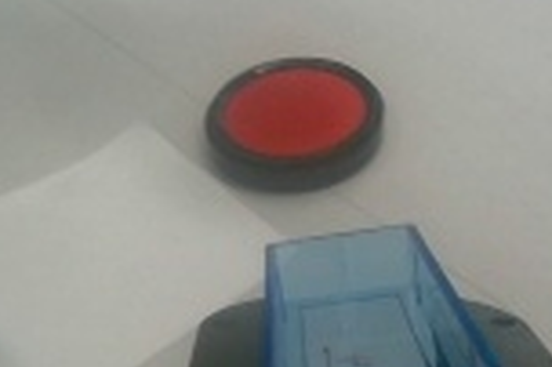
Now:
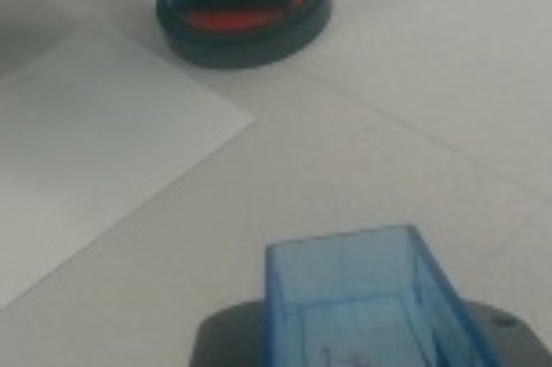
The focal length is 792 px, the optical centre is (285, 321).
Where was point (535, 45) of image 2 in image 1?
out of view
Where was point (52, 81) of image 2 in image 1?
[95, 188]
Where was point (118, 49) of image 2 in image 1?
[163, 159]
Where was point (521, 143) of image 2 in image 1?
out of view
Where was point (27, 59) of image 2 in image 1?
[70, 161]
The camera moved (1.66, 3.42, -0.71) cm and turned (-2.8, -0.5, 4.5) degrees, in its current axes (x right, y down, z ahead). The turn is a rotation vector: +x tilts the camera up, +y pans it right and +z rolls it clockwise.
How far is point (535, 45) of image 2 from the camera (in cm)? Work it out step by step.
Same point in image 1: out of view, so can't triangulate
Depth ≈ 28.1 cm
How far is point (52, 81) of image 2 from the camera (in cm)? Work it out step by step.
Same point in image 1: (95, 188)
Lens distortion: small
With the camera's turn undone = (95, 188) rotated by (2.8, 0.5, -4.5) degrees = (89, 163)
Parallax in y = 163 - 81 = 82 px
Pixels from centre = 163 - 321 = -158 px
Depth = (focal length × move down - pixels from centre × move ahead) / parallax = (792 × 3.42 - (-158) × (-0.71)) / 82 = (2708.64 - 112.18) / 82 = 2596.46 / 82 = 31.7 cm
